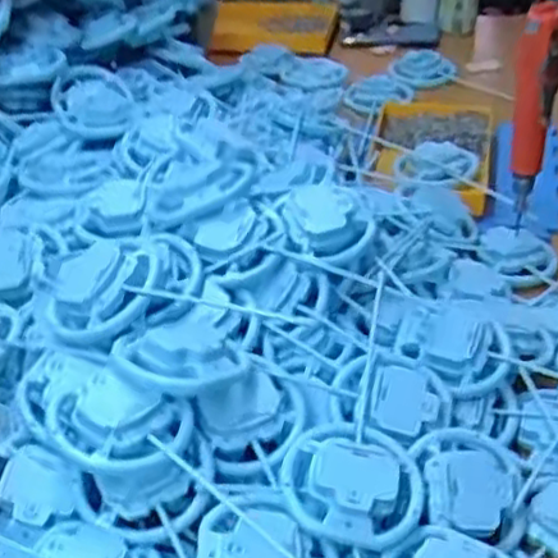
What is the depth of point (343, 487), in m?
0.602
